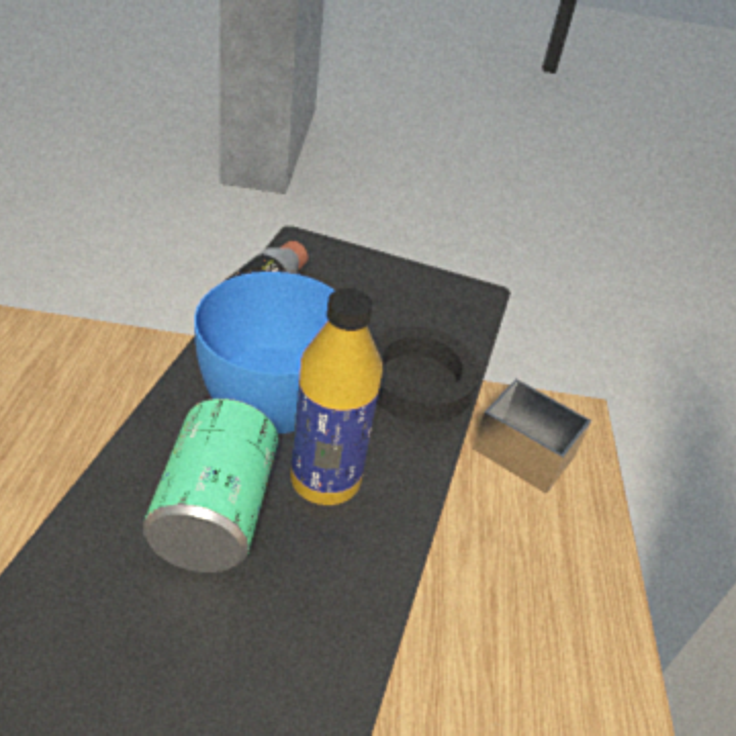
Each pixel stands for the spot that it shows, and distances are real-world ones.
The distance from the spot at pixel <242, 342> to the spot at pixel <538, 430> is 11.2 inches.
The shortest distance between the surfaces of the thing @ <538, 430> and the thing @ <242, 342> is 4.7 inches.
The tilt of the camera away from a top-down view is 48°.
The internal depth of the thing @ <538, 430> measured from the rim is 1.7 inches.
